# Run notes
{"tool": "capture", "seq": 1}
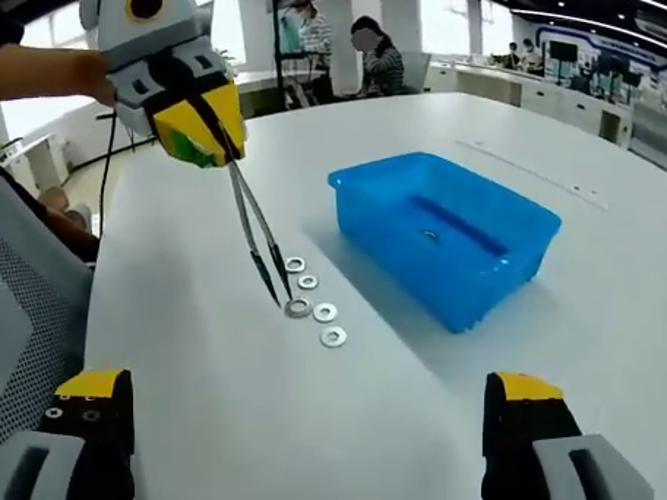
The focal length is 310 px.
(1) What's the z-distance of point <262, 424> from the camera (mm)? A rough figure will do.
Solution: 141mm
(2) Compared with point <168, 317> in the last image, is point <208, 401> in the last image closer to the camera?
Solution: yes
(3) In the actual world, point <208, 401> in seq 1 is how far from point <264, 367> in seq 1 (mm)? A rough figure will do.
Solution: 39mm
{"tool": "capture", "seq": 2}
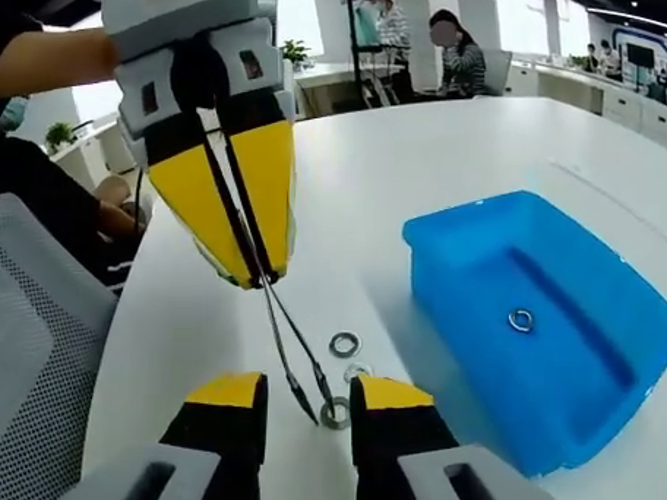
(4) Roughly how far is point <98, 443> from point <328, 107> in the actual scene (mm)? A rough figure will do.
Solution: 3061mm
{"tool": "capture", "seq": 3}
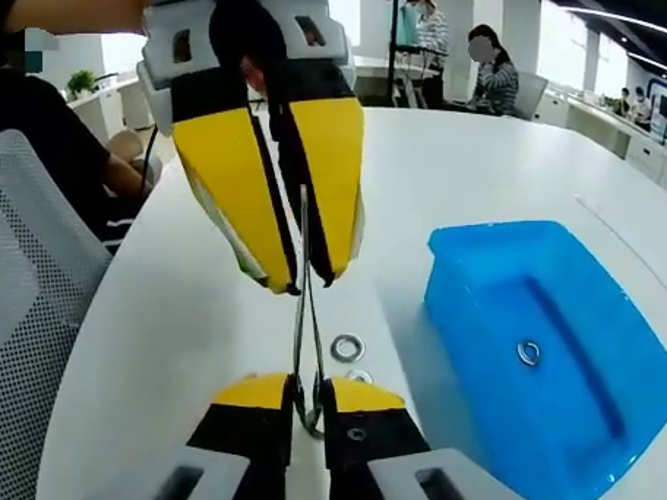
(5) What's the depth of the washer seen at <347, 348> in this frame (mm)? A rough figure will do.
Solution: 172mm
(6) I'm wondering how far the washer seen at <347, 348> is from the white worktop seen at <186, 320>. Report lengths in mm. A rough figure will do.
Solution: 103mm
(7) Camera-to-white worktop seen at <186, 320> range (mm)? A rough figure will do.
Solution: 180mm
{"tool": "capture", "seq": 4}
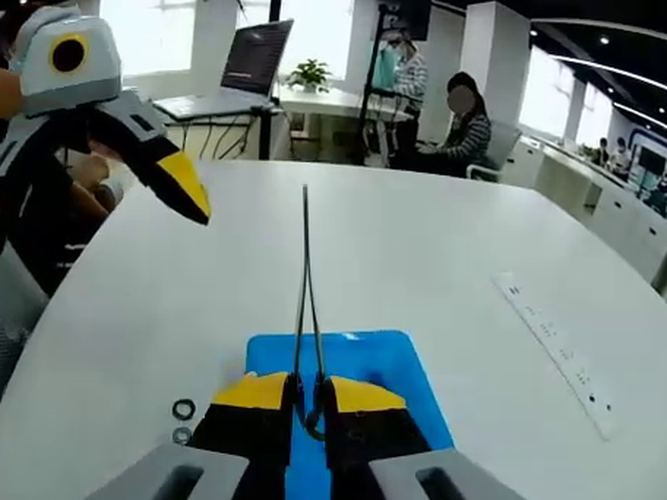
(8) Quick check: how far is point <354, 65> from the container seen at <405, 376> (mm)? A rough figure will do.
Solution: 4498mm
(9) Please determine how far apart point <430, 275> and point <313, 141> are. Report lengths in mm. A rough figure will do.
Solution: 3208mm
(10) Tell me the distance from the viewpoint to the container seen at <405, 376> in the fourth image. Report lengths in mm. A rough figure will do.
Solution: 217mm
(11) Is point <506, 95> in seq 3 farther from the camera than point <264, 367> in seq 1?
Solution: yes
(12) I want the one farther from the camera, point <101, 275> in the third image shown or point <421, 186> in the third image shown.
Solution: point <421, 186> in the third image shown
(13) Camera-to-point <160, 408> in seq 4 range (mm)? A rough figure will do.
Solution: 187mm
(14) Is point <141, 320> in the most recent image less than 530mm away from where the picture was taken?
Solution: yes
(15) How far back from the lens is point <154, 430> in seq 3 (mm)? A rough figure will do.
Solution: 119mm
